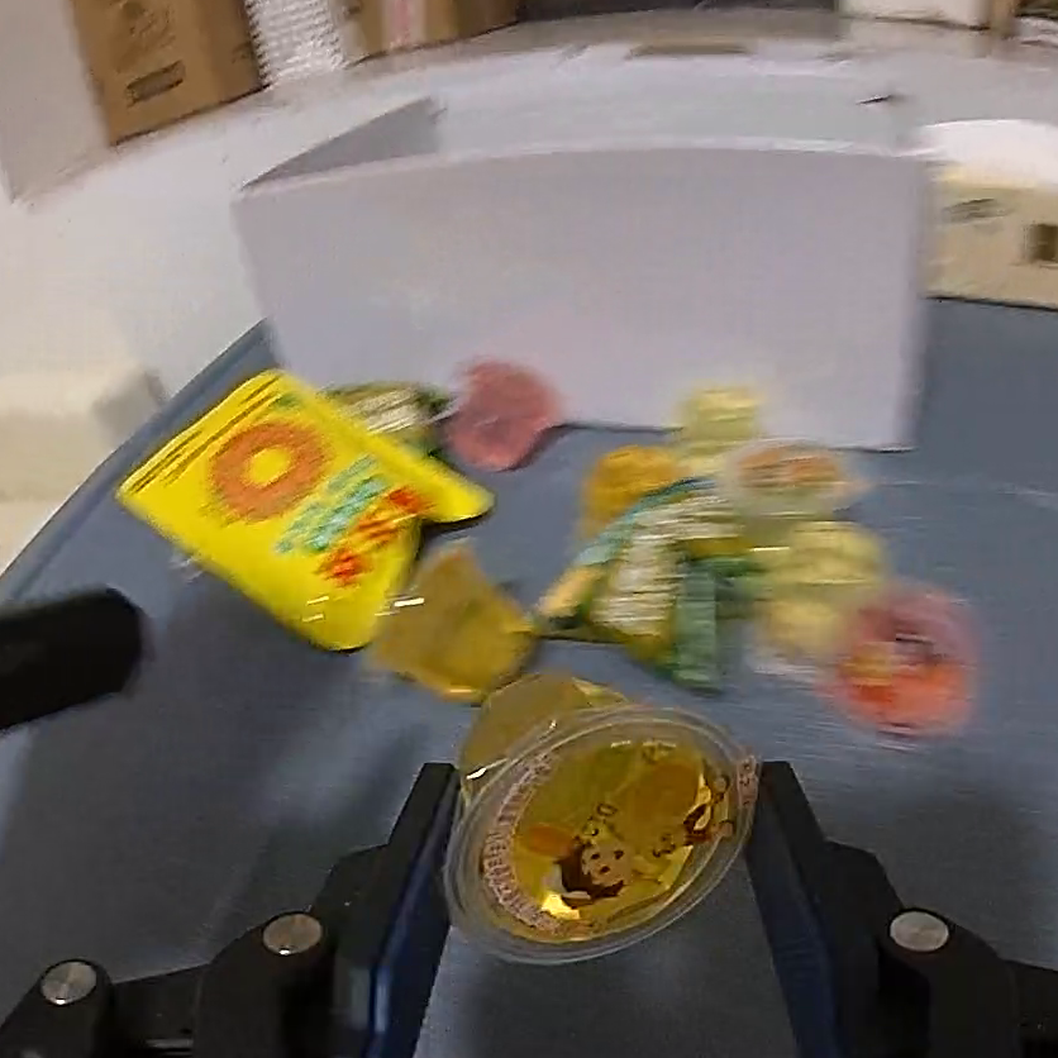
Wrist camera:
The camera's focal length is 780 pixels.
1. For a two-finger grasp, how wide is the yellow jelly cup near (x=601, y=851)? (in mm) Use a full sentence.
Measured across, the yellow jelly cup near (x=601, y=851) comes to 39 millimeters.
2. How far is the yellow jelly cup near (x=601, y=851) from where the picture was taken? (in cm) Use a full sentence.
The distance from the camera to the yellow jelly cup near (x=601, y=851) is 10.4 centimeters.
